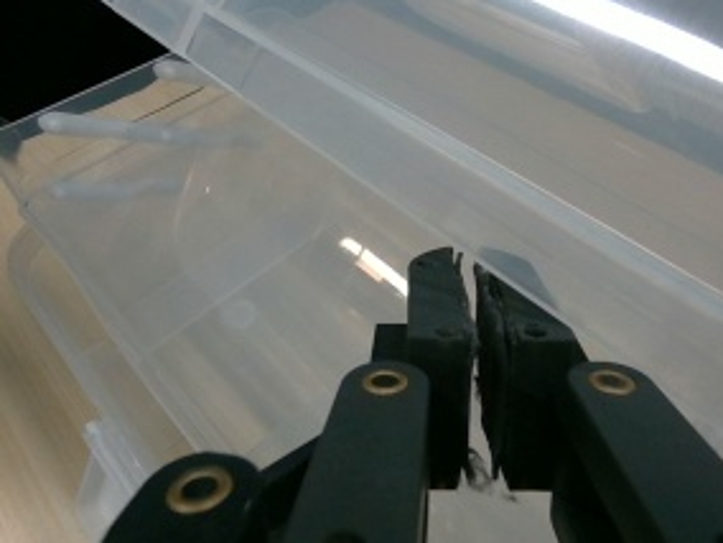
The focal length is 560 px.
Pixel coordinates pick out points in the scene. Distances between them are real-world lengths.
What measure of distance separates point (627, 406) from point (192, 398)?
330 mm

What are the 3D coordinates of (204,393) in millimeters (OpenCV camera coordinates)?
(-97, 77, 360)

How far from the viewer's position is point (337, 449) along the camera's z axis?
0.202 ft

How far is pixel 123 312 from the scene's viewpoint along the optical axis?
1.302 feet

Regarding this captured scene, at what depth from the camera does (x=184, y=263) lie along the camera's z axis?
16.56 inches

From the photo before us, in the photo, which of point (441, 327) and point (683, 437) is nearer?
point (683, 437)

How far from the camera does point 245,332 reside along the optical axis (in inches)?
15.07

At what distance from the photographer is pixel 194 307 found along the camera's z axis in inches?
15.65

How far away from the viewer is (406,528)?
50 mm

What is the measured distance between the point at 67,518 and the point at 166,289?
155mm

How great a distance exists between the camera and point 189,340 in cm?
38.3

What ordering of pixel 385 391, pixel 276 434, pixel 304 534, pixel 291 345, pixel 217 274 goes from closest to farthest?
1. pixel 304 534
2. pixel 385 391
3. pixel 276 434
4. pixel 291 345
5. pixel 217 274

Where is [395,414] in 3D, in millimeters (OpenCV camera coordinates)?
(4, 17, 67)

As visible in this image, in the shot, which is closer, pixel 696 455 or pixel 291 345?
pixel 696 455

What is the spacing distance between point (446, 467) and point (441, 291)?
0.096 ft

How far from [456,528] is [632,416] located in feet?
0.799

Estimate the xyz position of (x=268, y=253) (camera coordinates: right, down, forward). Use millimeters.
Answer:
(-68, -13, 420)

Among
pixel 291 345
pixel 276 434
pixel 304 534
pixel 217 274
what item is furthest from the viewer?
pixel 217 274

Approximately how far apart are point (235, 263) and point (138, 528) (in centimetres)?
37.1

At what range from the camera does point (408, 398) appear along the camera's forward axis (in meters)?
0.070

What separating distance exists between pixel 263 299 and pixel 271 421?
3.48 inches

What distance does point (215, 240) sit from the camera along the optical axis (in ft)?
1.413

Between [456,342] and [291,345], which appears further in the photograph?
[291,345]
